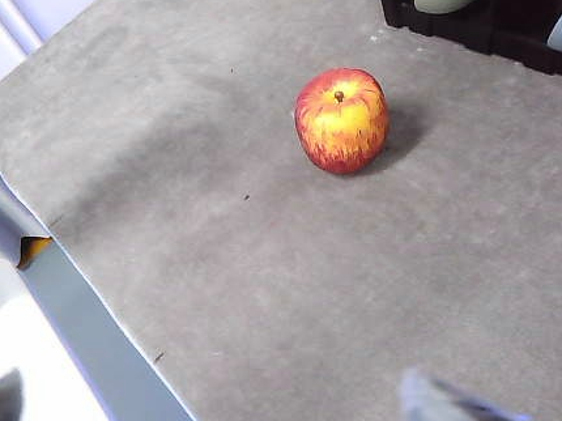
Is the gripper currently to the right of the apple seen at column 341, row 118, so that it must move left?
No
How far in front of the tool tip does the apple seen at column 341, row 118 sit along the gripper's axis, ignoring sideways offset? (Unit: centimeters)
32.4cm
